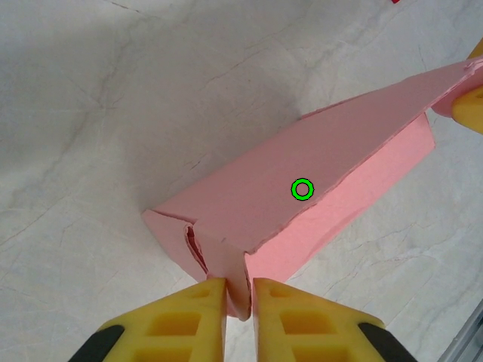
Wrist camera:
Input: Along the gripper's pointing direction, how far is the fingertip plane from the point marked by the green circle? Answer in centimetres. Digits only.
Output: 1.9
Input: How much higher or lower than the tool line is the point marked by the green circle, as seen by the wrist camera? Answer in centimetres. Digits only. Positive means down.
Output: -2.7
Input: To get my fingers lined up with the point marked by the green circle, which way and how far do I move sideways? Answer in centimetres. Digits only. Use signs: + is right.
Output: 2.1
